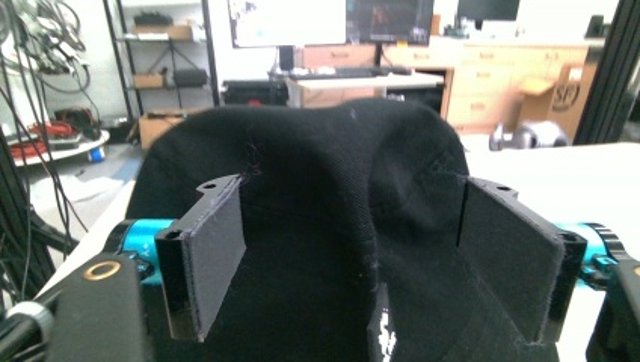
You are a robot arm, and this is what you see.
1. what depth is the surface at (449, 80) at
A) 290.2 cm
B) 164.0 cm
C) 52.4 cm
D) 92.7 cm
A)
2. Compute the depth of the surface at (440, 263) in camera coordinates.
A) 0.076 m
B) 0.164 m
B)
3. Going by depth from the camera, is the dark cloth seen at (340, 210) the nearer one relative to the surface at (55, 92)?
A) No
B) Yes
B)
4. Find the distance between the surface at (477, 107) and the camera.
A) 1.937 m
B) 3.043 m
B)
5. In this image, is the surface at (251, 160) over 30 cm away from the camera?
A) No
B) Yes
A)
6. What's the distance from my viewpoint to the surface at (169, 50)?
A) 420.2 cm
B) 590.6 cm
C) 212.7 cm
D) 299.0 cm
D)
